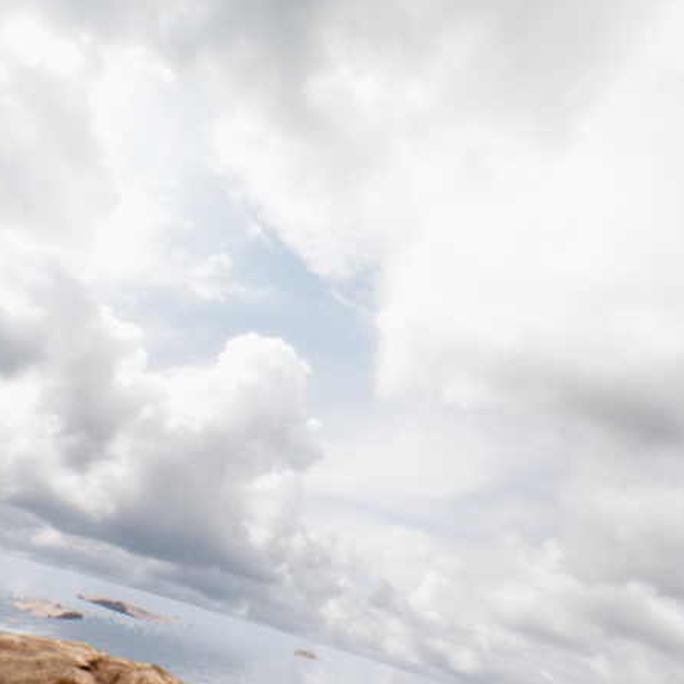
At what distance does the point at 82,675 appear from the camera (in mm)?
8522

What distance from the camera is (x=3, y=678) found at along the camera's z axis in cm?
812

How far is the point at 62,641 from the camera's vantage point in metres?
9.97

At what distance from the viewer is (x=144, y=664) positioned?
32.0 ft
